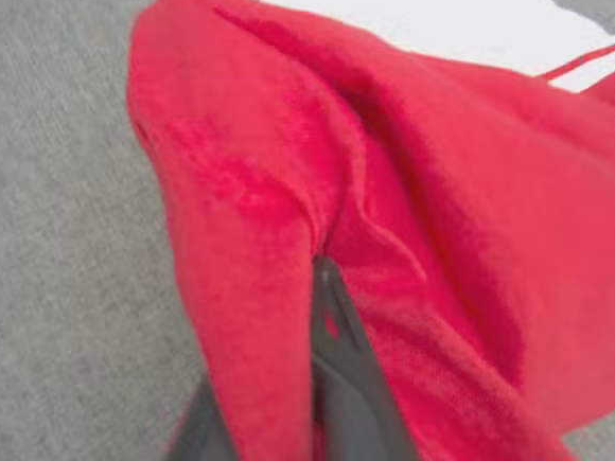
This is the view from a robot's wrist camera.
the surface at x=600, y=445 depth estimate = 16.0 centimeters
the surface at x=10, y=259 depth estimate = 15.8 centimeters
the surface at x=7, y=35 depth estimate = 18.4 centimeters
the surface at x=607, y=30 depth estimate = 22.7 centimeters
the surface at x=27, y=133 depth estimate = 17.2 centimeters
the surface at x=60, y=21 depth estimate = 18.7 centimeters
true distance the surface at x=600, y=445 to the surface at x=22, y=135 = 21.0 centimeters
